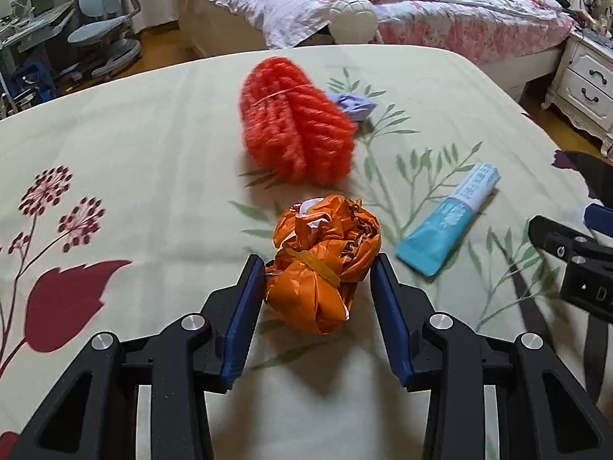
the scrunched orange plastic bag span across - 3.6 centimeters
